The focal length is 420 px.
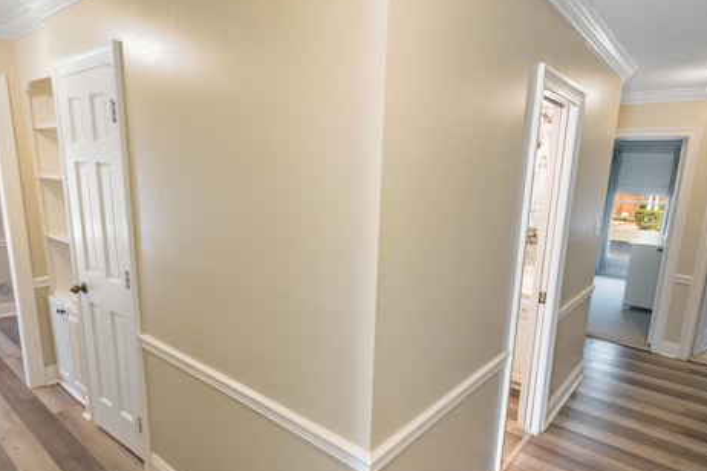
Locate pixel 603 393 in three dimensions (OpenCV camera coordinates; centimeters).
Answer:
(193, 122, 300)

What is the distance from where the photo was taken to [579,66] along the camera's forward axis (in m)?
2.17

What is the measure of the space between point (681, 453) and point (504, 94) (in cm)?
245

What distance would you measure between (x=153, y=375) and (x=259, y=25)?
5.30ft

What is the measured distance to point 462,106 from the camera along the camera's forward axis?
1344mm

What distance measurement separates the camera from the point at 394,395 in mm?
1235

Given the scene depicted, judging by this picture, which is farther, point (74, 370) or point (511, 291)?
point (74, 370)

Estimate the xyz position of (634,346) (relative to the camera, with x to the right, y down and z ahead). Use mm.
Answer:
(2827, 1121, 3943)

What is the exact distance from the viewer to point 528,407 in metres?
2.51

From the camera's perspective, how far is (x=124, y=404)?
2.27 meters

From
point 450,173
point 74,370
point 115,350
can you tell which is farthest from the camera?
point 74,370

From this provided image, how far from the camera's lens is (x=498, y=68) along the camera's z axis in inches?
59.4

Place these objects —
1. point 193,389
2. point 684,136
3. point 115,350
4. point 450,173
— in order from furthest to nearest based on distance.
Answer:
point 684,136 > point 115,350 > point 193,389 > point 450,173

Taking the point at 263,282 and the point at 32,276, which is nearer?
the point at 263,282

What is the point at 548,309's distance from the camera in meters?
2.36

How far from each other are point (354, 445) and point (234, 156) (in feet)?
3.28

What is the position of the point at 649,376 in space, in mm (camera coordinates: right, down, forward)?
(2515, 1205, 3299)

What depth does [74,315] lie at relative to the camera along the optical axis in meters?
2.66

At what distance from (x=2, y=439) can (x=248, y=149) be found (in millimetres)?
2437

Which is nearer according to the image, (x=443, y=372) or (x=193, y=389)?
(x=443, y=372)

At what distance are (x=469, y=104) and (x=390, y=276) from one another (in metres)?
0.64

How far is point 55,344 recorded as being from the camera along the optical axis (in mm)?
3020

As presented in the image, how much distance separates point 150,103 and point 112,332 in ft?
4.09
